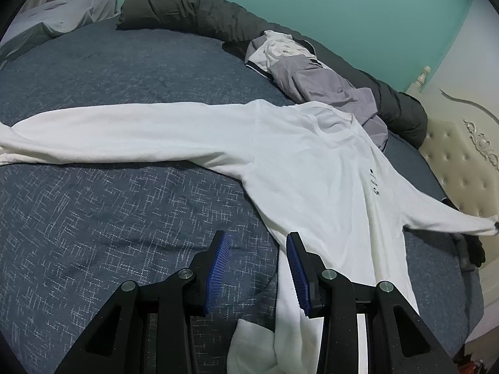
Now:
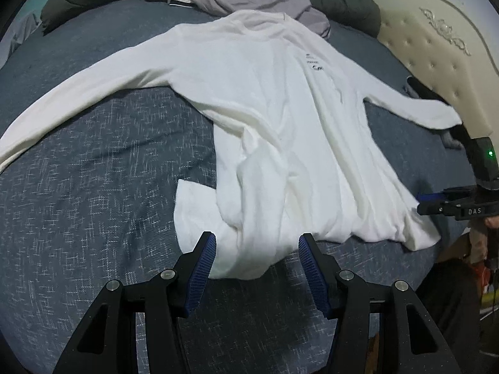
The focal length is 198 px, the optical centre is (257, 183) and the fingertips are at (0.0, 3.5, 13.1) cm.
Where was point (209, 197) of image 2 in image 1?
[266, 340]
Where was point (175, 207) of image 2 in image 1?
[230, 347]
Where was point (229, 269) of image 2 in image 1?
out of view
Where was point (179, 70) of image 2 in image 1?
[255, 166]
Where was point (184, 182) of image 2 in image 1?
[244, 322]
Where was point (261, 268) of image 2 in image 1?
out of view
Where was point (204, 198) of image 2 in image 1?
[262, 341]
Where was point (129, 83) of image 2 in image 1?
[195, 158]
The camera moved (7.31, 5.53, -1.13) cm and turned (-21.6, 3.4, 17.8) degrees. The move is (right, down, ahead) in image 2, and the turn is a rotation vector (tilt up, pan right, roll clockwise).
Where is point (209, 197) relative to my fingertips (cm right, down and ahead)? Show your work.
In image 1: (266, 340)
Lens distortion: too large to triangulate
Estimated depth ≈ 17.6 cm
Right of the camera = (x - centre x) · depth / focal length = (209 - 257) · 17.6 / 198 = -4.3 cm
Down from the camera = (y - centre y) · depth / focal length = (197 - 183) · 17.6 / 198 = 1.2 cm
Offset = (right, down, depth) - fingertips = (-4.3, 1.2, 17.6) - (0.0, 3.5, 13.1) = (-4.3, -2.3, 4.5) cm
Between the fingers? no
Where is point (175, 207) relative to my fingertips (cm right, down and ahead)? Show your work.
In image 1: (230, 347)
Lens distortion: too large to triangulate
Estimated depth ≈ 16.1 cm
Right of the camera ≈ -7.1 cm
Down from the camera ≈ 2.1 cm
Offset = (right, down, depth) - fingertips = (-7.1, 2.1, 16.1) - (0.0, 3.5, 13.1) = (-7.1, -1.4, 3.0) cm
Between the fingers? no
